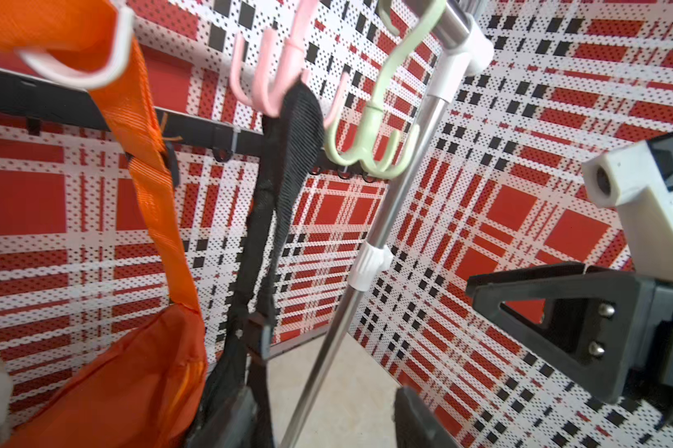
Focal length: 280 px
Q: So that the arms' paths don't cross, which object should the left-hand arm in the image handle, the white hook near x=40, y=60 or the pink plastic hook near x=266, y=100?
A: The white hook
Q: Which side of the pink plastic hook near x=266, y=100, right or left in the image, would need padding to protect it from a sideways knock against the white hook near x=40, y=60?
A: Left
